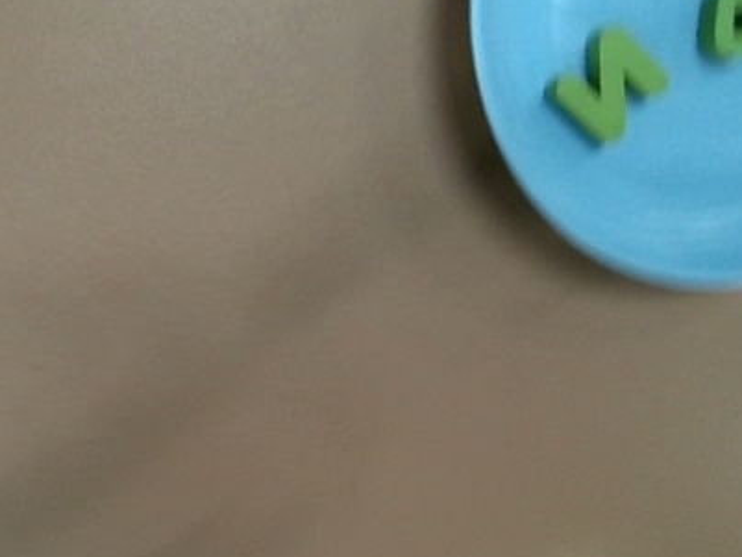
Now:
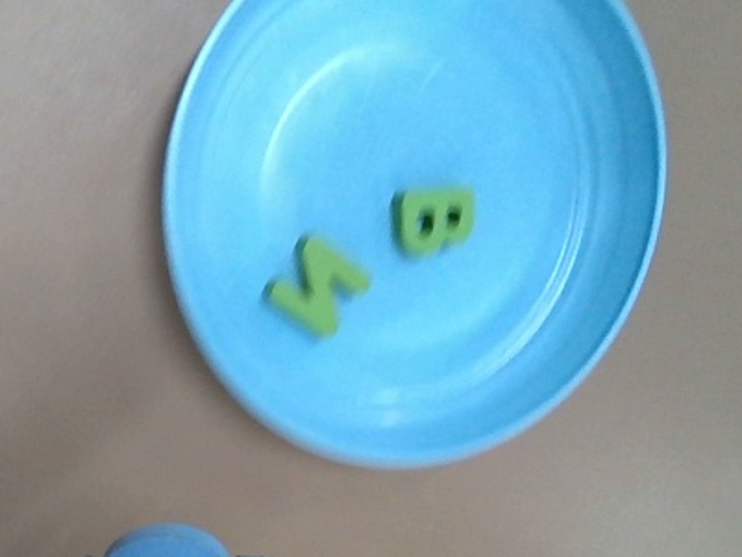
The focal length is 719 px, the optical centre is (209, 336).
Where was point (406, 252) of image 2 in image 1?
[713, 54]
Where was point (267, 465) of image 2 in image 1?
[529, 280]
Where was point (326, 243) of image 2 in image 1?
[622, 36]
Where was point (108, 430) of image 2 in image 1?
[373, 224]
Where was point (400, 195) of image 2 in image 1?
out of view
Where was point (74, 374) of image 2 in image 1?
[347, 163]
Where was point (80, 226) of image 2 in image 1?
[369, 7]
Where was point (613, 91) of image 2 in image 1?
out of view
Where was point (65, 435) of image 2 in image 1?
[332, 226]
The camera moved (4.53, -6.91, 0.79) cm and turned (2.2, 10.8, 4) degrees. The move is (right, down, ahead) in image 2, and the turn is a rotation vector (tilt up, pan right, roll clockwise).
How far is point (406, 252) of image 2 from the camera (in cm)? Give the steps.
Same point in image 1: (713, 54)
Lens distortion: small
Corrected for the turn = (713, 54) rotated by (-2.2, -10.8, -4) degrees = (511, 85)
Shift in y = 85 − 252 = -167 px
Pixels from centre = 85 − 336 = -251 px
Depth = (focal length × move down − pixels from centre × move ahead) / shift = (719 × (-6.91) − (-251) × 0.79) / (-167) = (-4968.29 − (-198.29)) / (-167) = -4770 / (-167) = 28.6 cm
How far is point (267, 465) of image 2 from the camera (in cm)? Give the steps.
Same point in image 1: (529, 280)
Lens distortion: small
Corrected for the turn = (529, 280) rotated by (-2.2, -10.8, -4) degrees = (374, 294)
Shift in y = 294 − 465 = -171 px
Pixels from centre = 294 − 336 = -42 px
Depth = (focal length × move down − pixels from centre × move ahead) / shift = (719 × (-6.91) − (-42) × 0.79) / (-171) = (-4968.29 − (-33.18)) / (-171) = -4935.11 / (-171) = 28.9 cm
